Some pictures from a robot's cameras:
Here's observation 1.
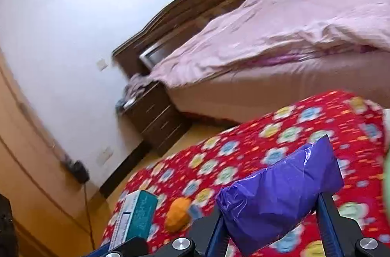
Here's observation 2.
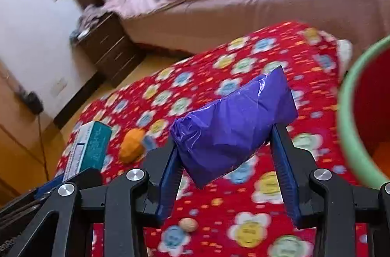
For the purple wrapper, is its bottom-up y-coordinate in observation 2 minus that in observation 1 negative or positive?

positive

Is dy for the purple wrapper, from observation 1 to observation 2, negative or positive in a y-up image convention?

positive

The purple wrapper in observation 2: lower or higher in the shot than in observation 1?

higher

